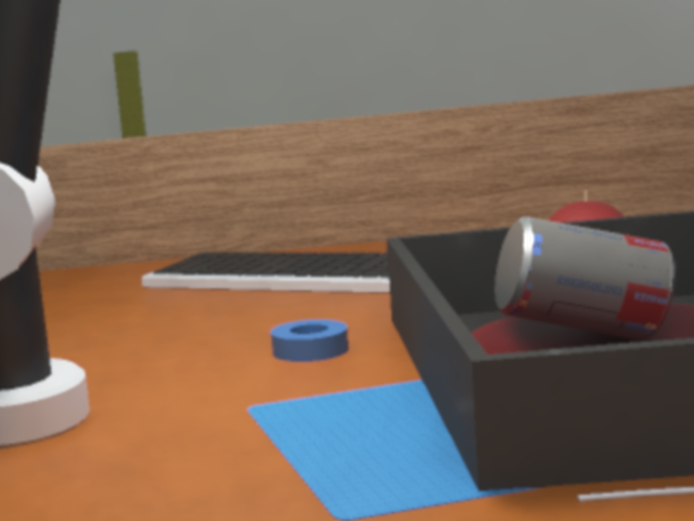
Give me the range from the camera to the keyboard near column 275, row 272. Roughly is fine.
122cm.
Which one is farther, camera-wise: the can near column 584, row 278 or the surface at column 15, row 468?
The can near column 584, row 278.
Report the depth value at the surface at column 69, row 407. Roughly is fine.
79cm.
